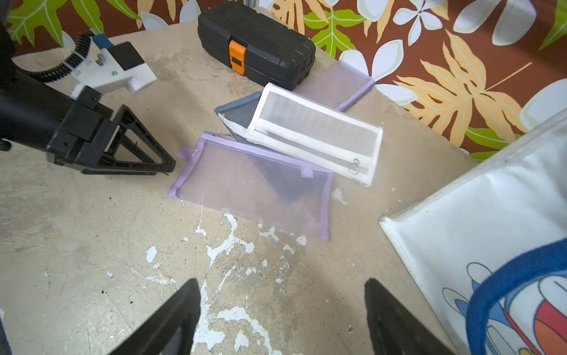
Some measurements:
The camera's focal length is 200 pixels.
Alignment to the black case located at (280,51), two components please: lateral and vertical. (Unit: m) left by 0.007m, up by 0.120m
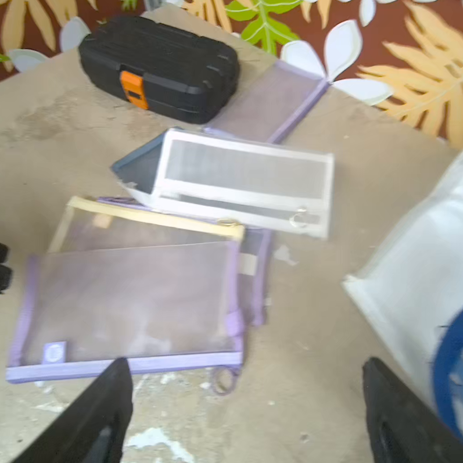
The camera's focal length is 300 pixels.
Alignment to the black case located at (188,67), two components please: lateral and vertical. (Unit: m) left by 0.093m, up by 0.054m
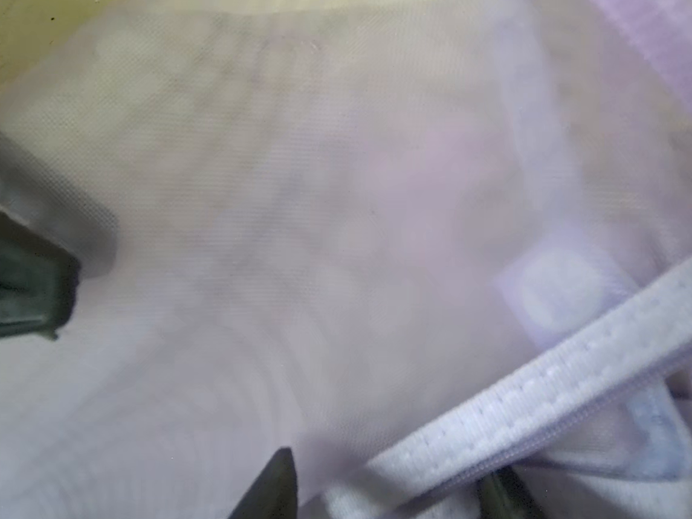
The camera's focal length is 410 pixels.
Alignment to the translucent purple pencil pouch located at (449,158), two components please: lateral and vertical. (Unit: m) right by 0.017m, up by 0.057m
